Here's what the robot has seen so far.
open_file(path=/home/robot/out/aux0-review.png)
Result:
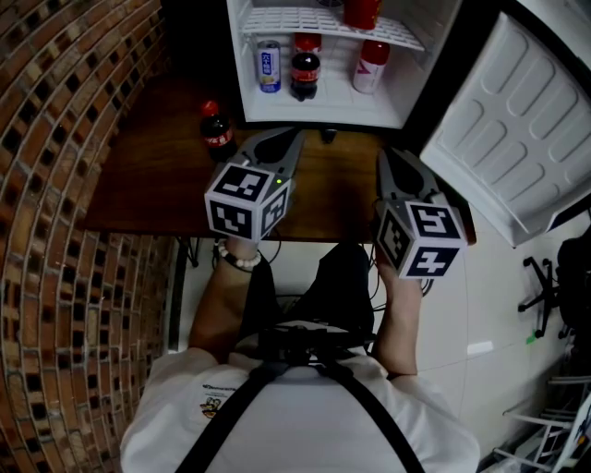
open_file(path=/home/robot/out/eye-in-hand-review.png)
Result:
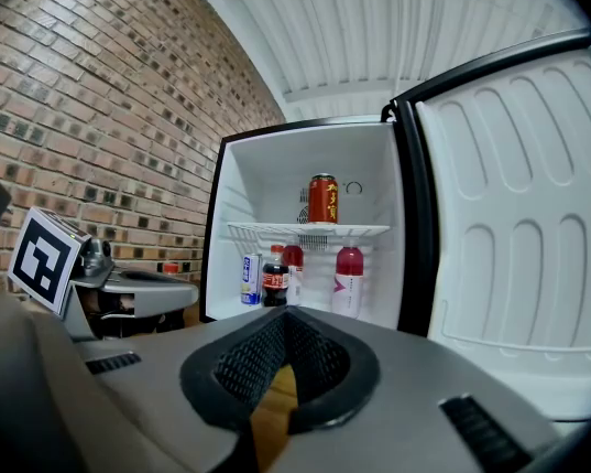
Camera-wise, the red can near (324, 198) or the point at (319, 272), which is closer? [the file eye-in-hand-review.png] The red can near (324, 198).
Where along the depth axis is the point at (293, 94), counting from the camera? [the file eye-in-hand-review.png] 159.6 cm.
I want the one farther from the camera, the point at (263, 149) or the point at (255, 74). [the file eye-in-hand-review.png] The point at (255, 74).
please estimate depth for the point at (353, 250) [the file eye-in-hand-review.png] 37.0 cm.
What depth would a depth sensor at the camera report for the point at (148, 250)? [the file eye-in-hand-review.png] 52.6 cm.
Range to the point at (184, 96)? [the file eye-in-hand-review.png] 53.9 cm.
